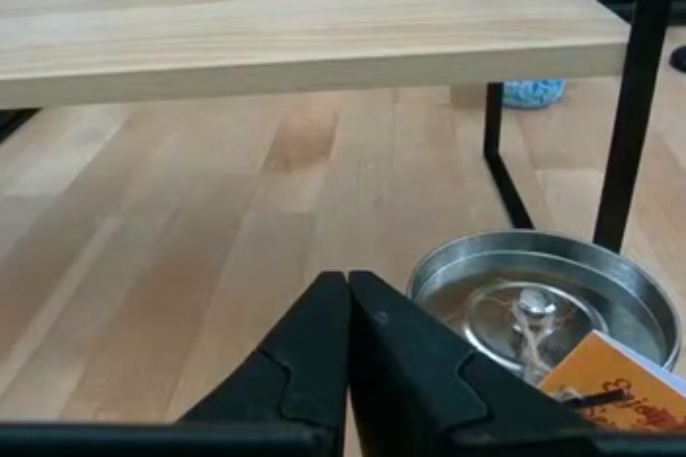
Prompt: How far apart are the jaw tips and the open metal tin located at <542, 299>? Round it.
Response: 0.12 m

